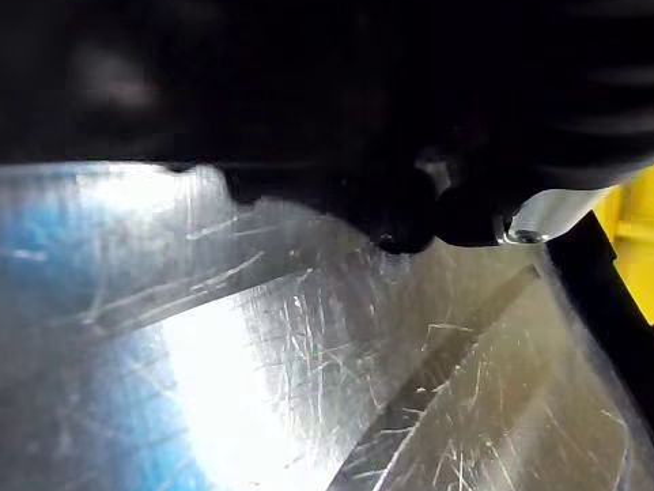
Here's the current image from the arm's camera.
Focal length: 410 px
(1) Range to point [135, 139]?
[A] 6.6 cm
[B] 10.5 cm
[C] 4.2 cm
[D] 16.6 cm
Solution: A
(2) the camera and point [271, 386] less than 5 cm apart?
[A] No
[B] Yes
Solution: A
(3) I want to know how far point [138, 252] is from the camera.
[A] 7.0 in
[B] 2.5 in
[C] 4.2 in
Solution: B
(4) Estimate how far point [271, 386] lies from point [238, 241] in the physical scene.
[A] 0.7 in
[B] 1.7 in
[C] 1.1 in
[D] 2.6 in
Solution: C
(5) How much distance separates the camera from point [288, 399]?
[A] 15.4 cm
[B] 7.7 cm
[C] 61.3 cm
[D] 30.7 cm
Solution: B
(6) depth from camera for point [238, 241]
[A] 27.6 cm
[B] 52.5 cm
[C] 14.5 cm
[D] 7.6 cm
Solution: D
